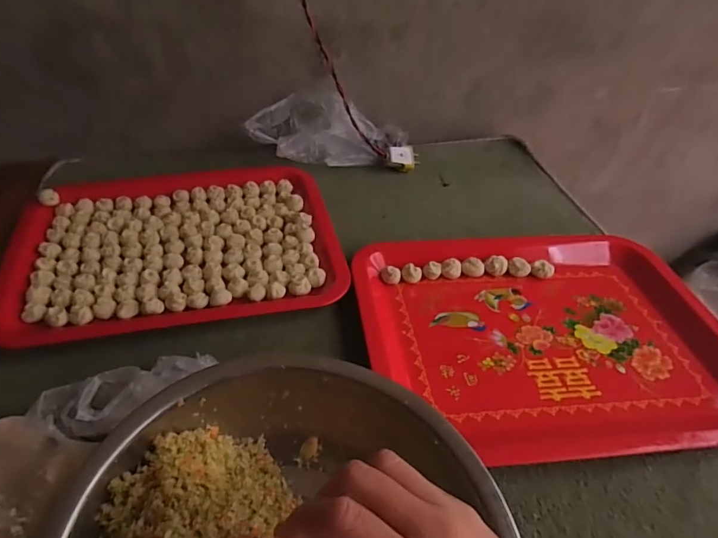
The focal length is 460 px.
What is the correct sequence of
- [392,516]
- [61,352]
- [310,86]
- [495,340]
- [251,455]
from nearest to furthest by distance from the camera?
[392,516], [251,455], [61,352], [495,340], [310,86]

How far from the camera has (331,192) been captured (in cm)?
64.5

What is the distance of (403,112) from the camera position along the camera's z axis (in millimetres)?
747

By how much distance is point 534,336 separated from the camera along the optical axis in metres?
0.502

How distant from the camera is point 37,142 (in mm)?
636

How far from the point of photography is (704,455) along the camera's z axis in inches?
16.45

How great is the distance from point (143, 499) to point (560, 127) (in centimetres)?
84.0

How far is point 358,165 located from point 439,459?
483mm

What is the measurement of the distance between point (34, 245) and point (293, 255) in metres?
0.304

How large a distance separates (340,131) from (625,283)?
41.0cm

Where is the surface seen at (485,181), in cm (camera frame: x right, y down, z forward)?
(19.1, -13.4, 71.9)

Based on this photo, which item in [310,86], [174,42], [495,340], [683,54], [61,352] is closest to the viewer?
[61,352]

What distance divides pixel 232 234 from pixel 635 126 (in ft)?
2.522

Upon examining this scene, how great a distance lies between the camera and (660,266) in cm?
56.7

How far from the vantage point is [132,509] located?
28.3 cm

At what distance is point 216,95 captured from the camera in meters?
0.664

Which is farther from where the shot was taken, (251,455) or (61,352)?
(61,352)

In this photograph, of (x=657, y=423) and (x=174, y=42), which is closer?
(x=657, y=423)

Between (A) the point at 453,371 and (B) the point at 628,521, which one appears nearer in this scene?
(B) the point at 628,521

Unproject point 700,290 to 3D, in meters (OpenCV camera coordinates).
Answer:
(0.738, 0.046, 1.064)

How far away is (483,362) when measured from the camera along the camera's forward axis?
1.541 feet

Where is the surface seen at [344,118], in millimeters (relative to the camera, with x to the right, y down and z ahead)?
(-22, -214, 650)

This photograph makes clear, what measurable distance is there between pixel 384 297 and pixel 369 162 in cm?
27.5
